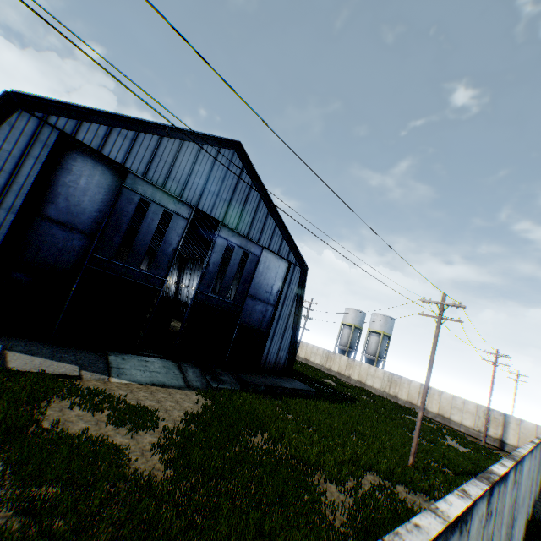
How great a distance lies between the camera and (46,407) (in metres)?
9.56

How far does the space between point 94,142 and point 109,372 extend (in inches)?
497

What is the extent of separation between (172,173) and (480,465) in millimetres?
28847

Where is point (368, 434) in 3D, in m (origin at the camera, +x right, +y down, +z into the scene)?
(6.37, 10.73, 17.66)

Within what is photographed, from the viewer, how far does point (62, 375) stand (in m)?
12.5

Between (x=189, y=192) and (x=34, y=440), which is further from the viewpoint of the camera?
(x=189, y=192)

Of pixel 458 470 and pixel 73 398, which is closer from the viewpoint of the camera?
pixel 73 398

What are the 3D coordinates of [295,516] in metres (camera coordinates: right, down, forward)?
(0.70, 6.89, 7.56)

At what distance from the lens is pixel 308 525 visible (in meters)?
7.57

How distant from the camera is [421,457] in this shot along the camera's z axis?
650 inches

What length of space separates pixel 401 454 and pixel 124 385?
52.4 feet

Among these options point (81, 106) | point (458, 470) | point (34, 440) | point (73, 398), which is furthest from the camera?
point (458, 470)

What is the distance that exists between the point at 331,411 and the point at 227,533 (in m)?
15.7

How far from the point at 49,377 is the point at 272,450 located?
32.7ft

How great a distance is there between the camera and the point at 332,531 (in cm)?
789

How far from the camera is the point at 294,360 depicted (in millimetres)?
26953

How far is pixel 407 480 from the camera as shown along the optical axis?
12.6 meters

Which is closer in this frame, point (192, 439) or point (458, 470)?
point (192, 439)

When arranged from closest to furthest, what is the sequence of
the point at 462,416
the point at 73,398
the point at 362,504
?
the point at 362,504, the point at 73,398, the point at 462,416

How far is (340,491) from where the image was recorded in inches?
402

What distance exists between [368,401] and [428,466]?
1427cm

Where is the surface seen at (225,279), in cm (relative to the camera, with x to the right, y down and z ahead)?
(-355, 70, 2123)

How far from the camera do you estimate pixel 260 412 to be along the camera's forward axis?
1492 centimetres
